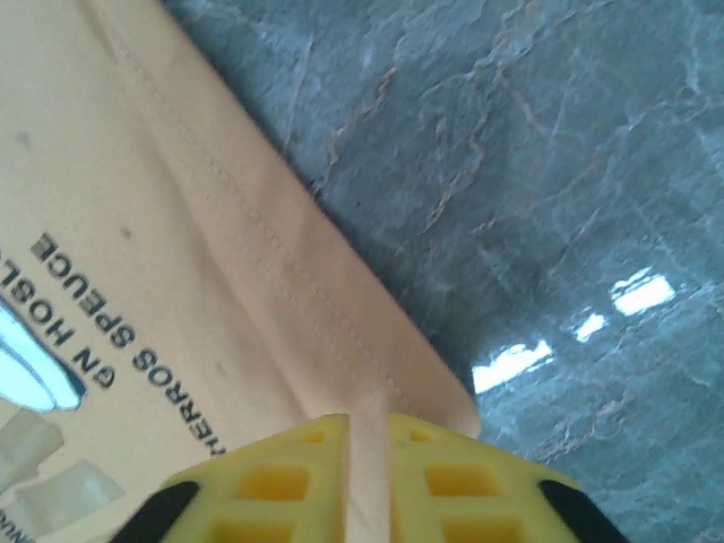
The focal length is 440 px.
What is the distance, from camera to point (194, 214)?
10.3cm

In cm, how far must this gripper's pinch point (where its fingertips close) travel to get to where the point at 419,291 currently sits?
3.4

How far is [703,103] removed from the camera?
0.084 meters

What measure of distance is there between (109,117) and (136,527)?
8.6cm

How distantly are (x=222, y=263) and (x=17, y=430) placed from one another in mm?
94

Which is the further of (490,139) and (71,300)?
(71,300)

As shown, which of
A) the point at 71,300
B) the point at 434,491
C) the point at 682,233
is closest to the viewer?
the point at 434,491

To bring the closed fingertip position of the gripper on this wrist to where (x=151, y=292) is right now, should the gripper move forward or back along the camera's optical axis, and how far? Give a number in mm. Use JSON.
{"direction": "forward", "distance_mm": 19}

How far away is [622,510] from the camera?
116 mm

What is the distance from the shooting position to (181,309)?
0.112 metres

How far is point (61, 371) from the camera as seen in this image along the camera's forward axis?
0.410 ft

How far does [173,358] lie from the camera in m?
0.117

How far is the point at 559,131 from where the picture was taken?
8.9 centimetres

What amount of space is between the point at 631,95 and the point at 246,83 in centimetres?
7.9

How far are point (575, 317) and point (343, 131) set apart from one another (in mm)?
67

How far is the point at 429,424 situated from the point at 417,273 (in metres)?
0.035

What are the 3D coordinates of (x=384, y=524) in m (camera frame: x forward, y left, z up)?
(0.123, -0.005, -0.072)

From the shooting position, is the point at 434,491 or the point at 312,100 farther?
the point at 312,100

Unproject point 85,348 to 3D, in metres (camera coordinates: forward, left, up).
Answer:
(0.121, 0.078, -0.022)

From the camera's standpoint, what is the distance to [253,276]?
0.106m

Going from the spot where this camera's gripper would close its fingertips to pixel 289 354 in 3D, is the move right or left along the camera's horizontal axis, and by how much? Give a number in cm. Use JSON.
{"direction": "left", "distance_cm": 2.0}

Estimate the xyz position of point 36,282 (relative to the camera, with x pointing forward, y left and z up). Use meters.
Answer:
(0.118, 0.089, -0.004)

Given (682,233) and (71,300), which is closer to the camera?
(682,233)

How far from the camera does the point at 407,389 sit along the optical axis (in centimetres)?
10.7

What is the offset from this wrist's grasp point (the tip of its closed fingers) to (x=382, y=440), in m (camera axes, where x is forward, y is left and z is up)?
(0.021, -0.004, -0.010)

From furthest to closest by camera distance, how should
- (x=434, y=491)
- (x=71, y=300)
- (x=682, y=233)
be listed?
(x=71, y=300)
(x=682, y=233)
(x=434, y=491)

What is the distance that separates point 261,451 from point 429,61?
8.0 cm
